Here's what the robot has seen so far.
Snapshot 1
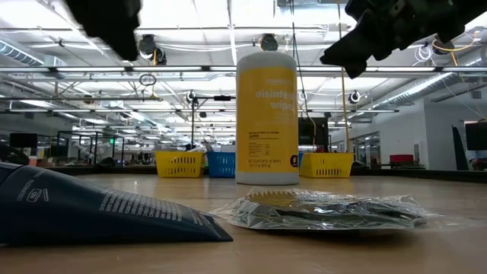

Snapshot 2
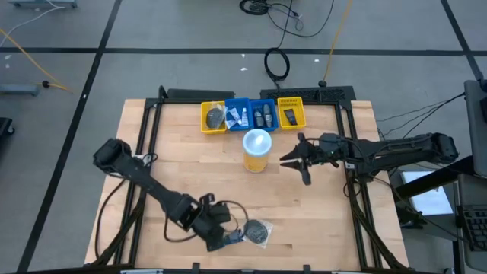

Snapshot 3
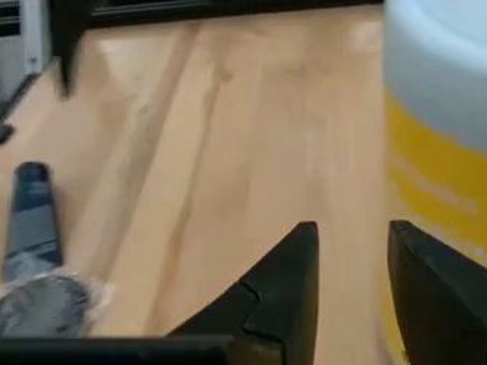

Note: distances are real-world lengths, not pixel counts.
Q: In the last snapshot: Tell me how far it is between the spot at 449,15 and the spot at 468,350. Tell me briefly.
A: My estimate is 0.107 metres.
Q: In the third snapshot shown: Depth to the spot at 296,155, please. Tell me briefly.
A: Maybe 0.420 metres.
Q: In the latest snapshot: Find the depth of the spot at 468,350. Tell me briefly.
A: Its depth is about 0.063 metres.
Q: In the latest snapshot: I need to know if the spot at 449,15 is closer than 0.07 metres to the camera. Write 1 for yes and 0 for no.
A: 0
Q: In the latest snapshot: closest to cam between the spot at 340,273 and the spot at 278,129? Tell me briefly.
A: The spot at 340,273, it seems.
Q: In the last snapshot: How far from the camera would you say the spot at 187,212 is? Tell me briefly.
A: It's 0.396 metres away.
